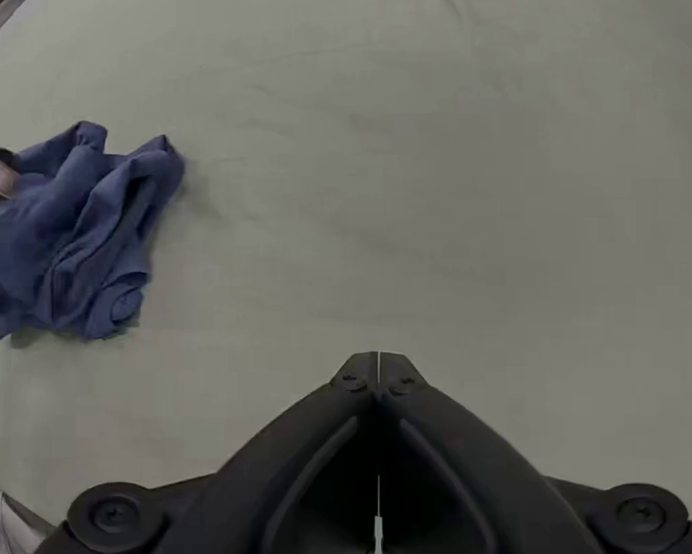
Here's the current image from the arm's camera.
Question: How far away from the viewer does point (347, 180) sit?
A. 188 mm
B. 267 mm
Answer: B. 267 mm

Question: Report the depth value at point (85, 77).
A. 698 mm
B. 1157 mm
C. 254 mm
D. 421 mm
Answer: D. 421 mm

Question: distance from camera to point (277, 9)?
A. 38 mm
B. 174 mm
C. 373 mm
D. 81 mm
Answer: C. 373 mm

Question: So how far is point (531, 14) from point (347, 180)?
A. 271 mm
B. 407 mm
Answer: A. 271 mm

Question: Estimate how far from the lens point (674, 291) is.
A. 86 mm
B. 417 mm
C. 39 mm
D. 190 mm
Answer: D. 190 mm

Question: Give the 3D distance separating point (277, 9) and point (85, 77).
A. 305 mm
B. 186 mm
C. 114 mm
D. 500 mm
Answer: A. 305 mm

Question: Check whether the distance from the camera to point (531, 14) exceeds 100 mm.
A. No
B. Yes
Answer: B. Yes

